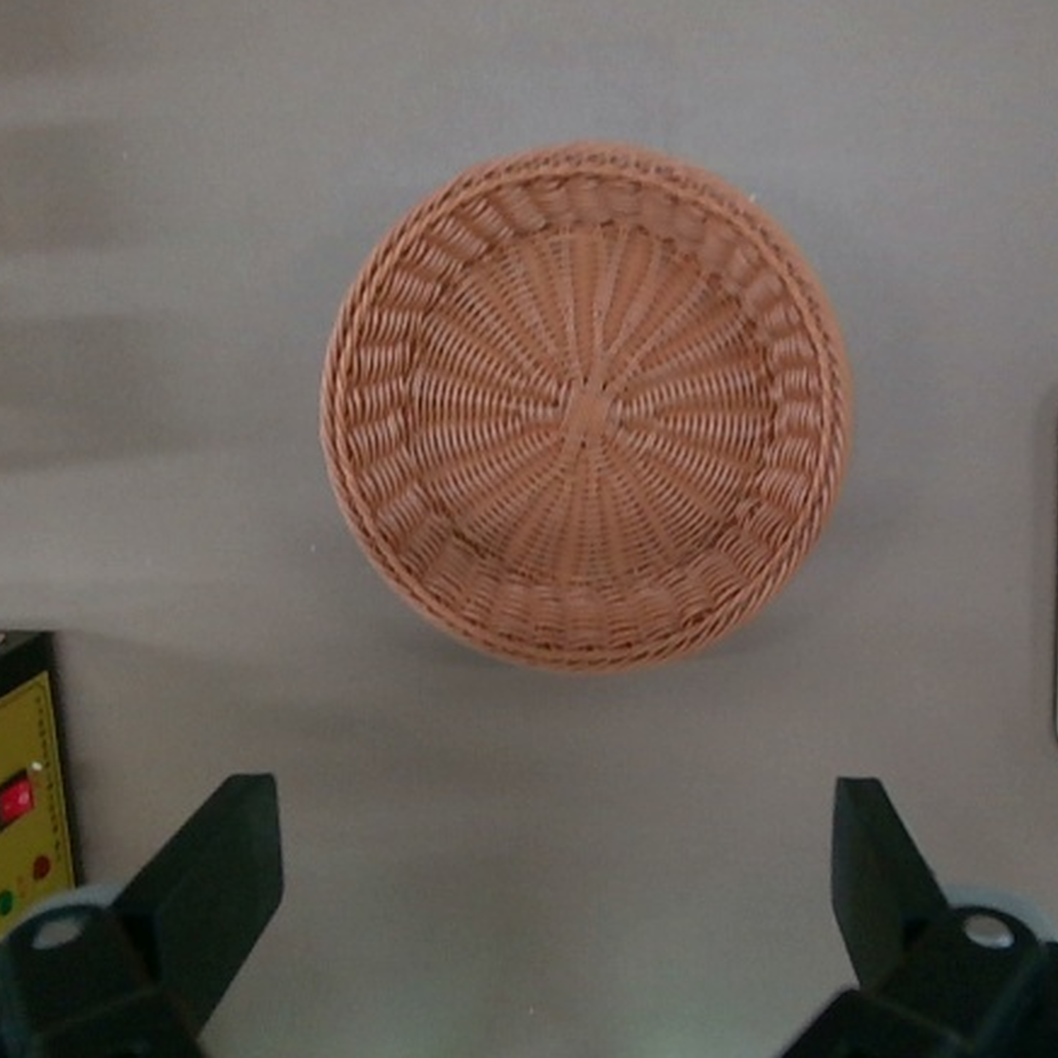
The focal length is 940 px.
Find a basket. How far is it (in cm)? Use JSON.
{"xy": [587, 393], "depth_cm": 55.9}
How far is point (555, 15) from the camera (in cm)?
53.2
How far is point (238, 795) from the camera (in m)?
0.14
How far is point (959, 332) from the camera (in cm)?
56.8
